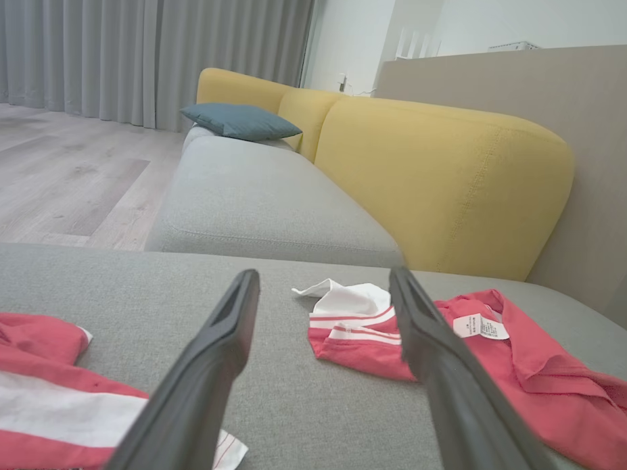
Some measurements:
What's the camera depth reading for the point at <187, 162>? I need it in m. Digits only.
Answer: 1.05
Depth check: which is nearer the camera, the point at <352, 191> or the point at <30, 459>?
Answer: point at <30, 459>
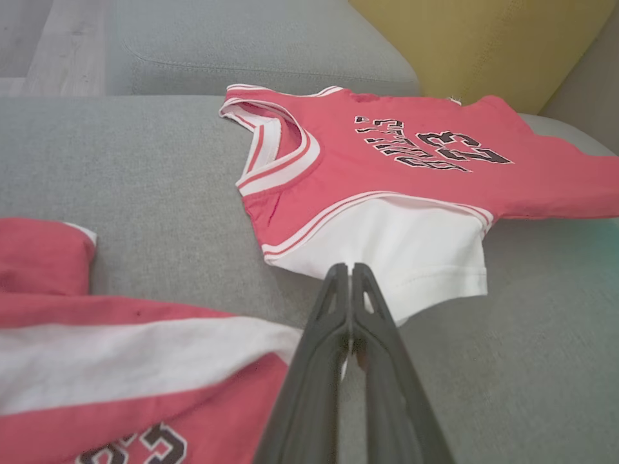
What's the camera depth reading for the point at <560, 127>? I need it in m. Digits only.
Answer: 0.56
Depth check: which is nearer the camera, the point at <186, 49> or the point at <428, 299>?
Answer: point at <428, 299>
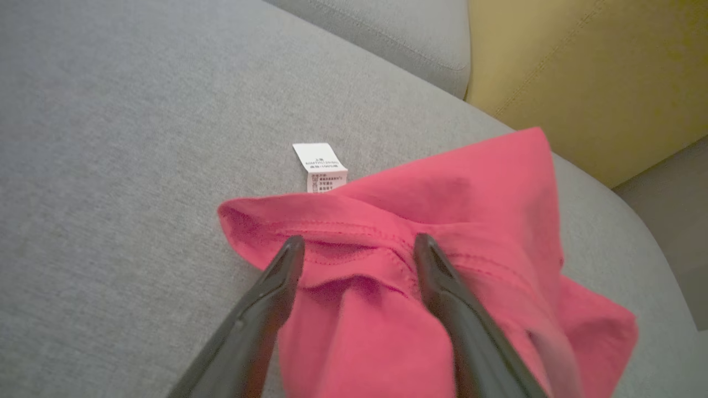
What's the camera depth reading for the point at <498, 58>? I need it in m. Digits only.
Answer: 0.46
Depth check: which is nearer the camera, the point at <609, 314> or the point at <328, 27>?
Answer: point at <609, 314>
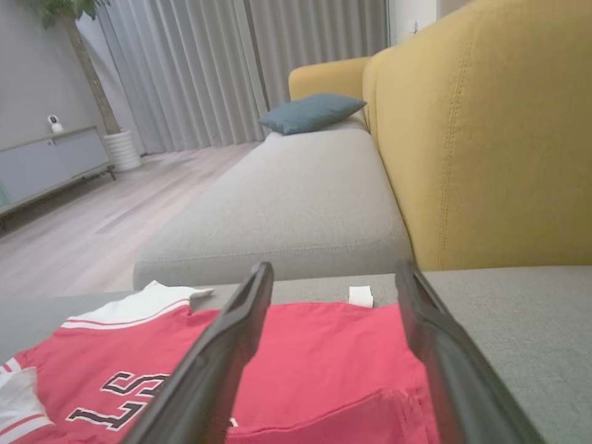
What's the camera depth reading for the point at <16, 337>? I need it in m. Digits only.
Answer: 0.39
Depth check: which is nearer the camera, the point at <373, 429> or the point at <301, 25>?
Answer: point at <373, 429>
